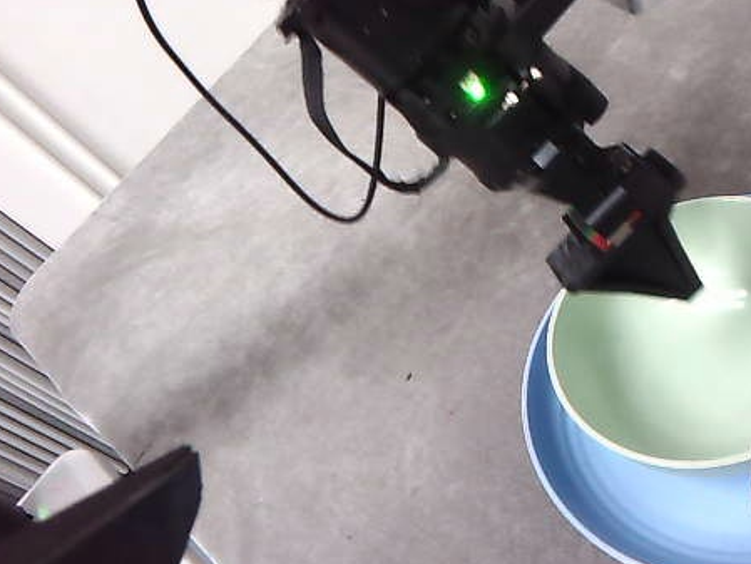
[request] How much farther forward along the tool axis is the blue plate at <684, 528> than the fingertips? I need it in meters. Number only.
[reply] 0.167
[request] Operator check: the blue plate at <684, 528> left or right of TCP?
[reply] right
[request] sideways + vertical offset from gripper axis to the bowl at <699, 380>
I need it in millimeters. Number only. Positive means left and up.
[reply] -108, -102
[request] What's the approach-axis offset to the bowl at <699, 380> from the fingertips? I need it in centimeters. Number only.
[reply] 22.0
